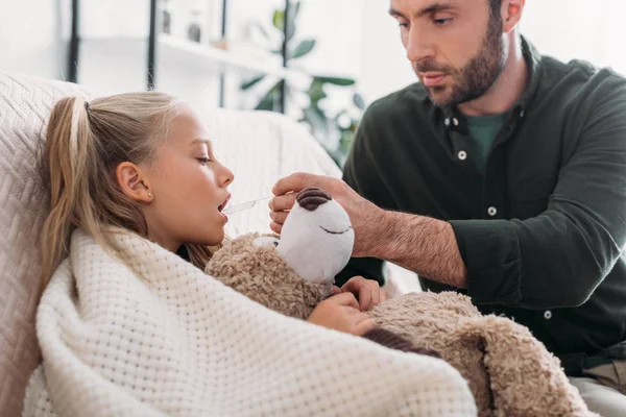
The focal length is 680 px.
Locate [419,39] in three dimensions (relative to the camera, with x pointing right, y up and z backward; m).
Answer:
(0.25, 0.40, -1.59)

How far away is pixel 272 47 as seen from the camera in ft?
10.4

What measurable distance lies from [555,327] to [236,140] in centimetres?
80

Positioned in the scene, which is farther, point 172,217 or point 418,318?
point 172,217

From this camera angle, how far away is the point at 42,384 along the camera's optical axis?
2.73 ft

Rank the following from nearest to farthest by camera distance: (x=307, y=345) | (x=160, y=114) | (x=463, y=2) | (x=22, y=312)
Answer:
(x=307, y=345), (x=22, y=312), (x=160, y=114), (x=463, y=2)

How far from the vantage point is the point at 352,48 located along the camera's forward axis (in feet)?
12.8

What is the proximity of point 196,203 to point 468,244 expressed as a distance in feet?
1.54

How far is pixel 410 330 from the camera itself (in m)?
0.82

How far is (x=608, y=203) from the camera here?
4.23 feet

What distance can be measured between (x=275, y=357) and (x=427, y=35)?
1053 mm

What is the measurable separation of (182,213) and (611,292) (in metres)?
0.97

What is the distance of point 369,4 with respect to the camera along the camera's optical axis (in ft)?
12.0

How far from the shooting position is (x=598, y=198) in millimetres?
1288

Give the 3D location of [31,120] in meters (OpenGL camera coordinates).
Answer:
(-0.44, 0.14, -1.06)

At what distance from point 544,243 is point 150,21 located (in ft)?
4.46

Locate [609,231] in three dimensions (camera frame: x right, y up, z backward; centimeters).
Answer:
(55, -4, -128)

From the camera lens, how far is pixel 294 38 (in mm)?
3281

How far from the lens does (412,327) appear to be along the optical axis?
0.83 meters

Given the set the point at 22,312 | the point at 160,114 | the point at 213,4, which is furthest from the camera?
the point at 213,4

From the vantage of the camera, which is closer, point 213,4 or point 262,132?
point 262,132

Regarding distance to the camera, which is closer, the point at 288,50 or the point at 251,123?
the point at 251,123

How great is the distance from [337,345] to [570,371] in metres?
0.92
